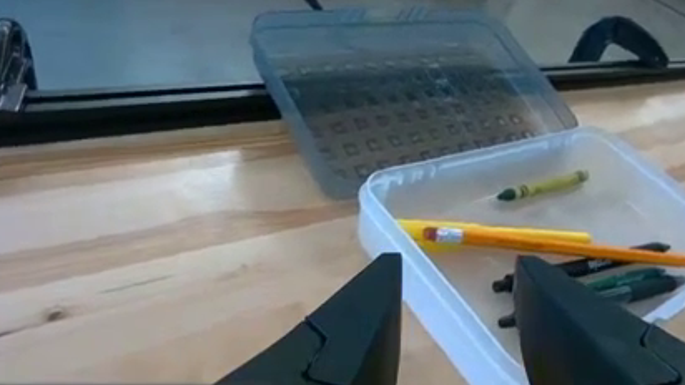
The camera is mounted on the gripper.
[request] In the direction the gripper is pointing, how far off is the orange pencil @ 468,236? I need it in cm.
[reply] 16.6 centimeters.
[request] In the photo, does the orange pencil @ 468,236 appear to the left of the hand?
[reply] no
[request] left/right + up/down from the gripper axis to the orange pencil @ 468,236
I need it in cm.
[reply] Right by 1.6 centimeters, then down by 6.6 centimeters.
